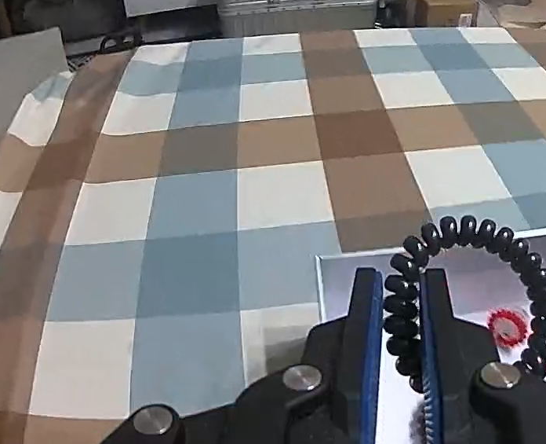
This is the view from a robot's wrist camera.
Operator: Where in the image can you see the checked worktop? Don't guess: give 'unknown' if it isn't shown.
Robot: (242, 140)
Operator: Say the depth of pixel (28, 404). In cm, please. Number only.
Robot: 23.8
